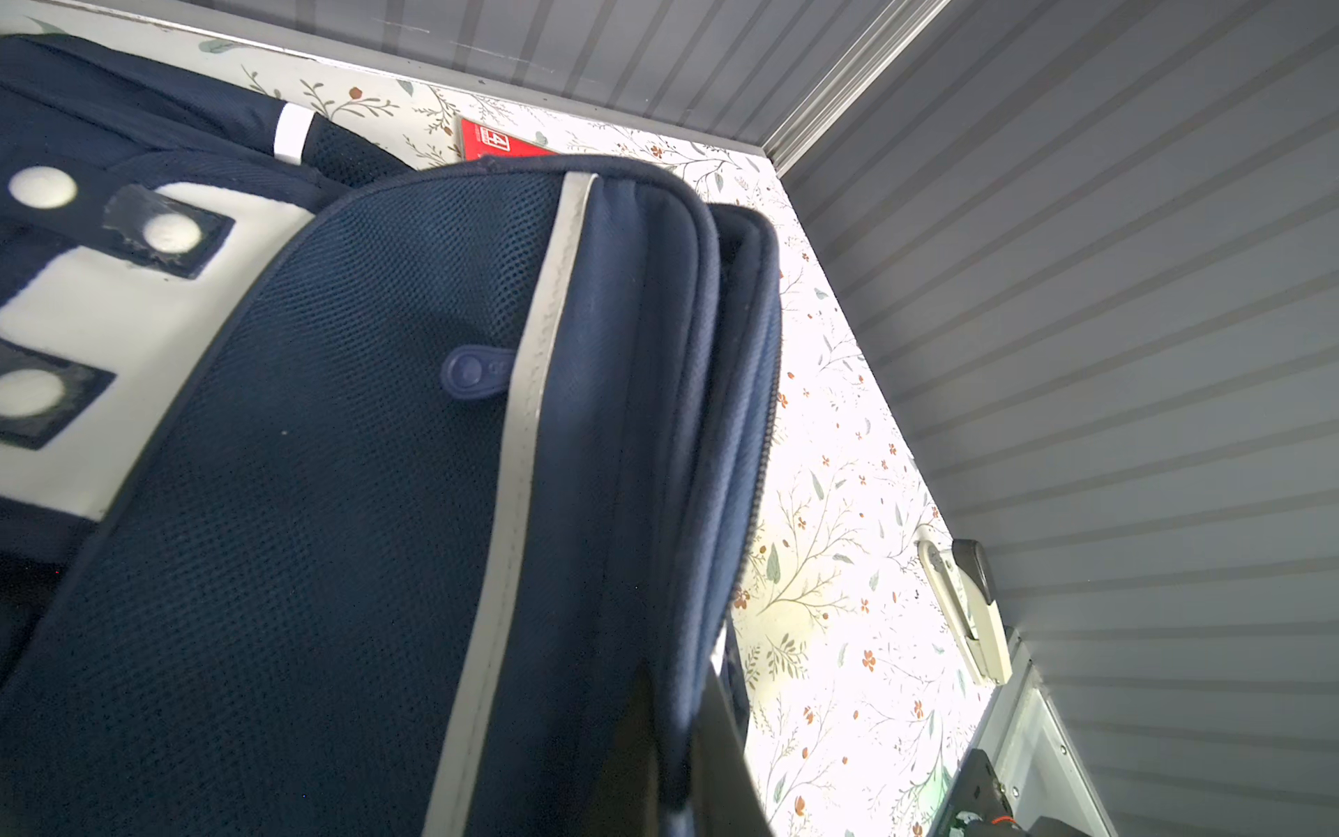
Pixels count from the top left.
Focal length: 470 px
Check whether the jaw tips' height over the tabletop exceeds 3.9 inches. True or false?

true

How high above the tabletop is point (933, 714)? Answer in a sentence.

Its height is 0.0 inches.

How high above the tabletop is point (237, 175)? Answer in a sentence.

Its height is 2.9 inches.

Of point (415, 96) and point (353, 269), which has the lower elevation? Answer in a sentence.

Point (415, 96) is lower.

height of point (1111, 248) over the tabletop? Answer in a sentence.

It's 10.1 inches up.

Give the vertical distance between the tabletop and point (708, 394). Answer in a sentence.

Its height is 9.3 inches.

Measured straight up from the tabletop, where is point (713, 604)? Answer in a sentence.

It's 9.3 inches up.

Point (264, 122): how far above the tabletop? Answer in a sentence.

Its height is 2.6 inches.

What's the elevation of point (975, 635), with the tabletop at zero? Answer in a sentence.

Its height is 0.8 inches.

